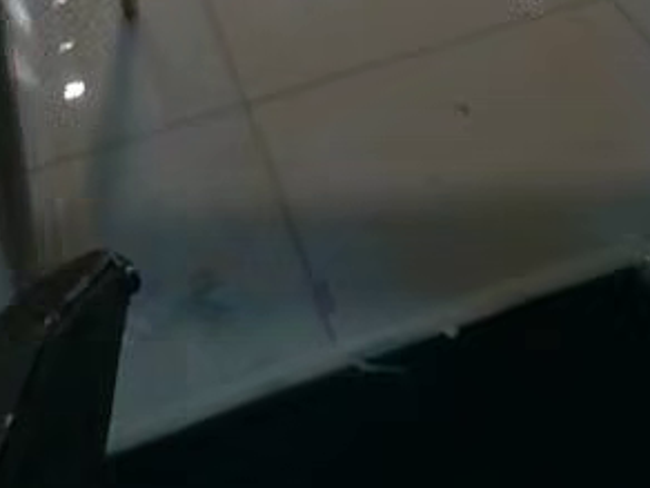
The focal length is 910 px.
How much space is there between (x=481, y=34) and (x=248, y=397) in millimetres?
586

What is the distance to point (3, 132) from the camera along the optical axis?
762 millimetres

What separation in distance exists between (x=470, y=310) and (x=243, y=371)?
243mm

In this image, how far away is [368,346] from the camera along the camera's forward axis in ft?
3.112

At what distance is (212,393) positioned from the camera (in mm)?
939

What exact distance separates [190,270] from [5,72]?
358 mm

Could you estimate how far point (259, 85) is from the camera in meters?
1.191

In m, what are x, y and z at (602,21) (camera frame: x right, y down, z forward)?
(0.372, -0.299, 1.194)

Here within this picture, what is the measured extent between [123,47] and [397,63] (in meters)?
0.388

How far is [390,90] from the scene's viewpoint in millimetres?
1160

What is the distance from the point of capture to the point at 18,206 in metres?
0.820

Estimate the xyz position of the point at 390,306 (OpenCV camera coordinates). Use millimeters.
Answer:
(69, 64, 974)

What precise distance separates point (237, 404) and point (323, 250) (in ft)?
0.652

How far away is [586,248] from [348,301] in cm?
26.4

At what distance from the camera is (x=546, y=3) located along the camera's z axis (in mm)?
1223

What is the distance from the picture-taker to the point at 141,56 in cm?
124.9

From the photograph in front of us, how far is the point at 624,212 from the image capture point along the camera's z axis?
1.008 meters

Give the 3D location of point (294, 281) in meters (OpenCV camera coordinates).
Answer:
(-0.033, 0.040, 1.004)
